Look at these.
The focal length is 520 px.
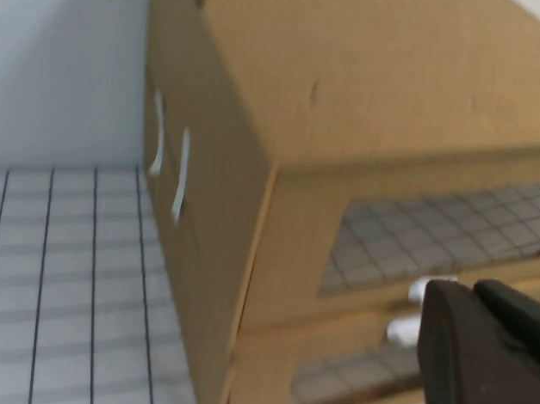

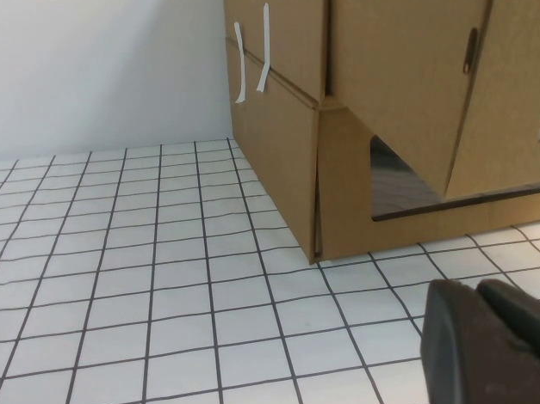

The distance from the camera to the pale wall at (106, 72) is 29 inches.
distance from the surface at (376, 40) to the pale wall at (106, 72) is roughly 21 inches
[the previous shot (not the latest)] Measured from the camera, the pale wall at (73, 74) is 23 inches away.
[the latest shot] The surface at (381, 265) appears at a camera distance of 18 inches.
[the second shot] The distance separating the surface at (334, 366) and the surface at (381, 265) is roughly 5 inches.
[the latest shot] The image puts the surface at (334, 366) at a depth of 14 inches.
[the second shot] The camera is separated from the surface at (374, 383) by 13 inches.
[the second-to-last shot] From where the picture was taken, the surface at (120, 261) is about 22 inches away.
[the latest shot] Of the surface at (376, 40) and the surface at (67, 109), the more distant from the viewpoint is the surface at (67, 109).
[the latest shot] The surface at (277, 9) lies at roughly 18 inches from the camera.
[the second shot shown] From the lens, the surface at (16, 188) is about 27 inches away.
